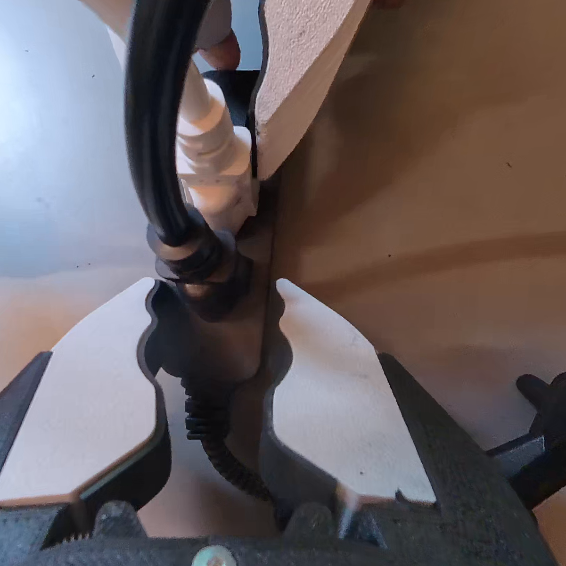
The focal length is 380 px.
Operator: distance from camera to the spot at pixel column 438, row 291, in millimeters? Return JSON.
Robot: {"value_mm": 171}
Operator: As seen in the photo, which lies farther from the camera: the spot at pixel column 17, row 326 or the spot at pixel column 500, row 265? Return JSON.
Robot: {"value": "spot at pixel column 500, row 265"}
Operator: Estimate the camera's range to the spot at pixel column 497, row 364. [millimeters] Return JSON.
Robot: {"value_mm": 168}
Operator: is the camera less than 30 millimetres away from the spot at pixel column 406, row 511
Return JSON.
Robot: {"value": false}
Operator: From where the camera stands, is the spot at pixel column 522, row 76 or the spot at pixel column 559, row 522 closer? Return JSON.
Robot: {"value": "spot at pixel column 559, row 522"}
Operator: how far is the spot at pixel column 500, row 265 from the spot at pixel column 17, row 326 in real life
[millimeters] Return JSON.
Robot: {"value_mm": 207}
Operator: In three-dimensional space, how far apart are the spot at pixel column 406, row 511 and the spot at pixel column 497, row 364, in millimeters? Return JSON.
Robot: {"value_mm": 124}
